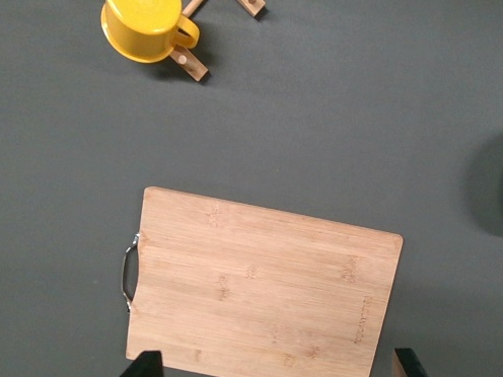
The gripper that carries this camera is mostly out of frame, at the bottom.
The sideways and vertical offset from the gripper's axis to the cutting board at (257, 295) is 0.05 metres to the left and 0.06 metres down.
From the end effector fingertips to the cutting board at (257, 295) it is 0.36 metres.
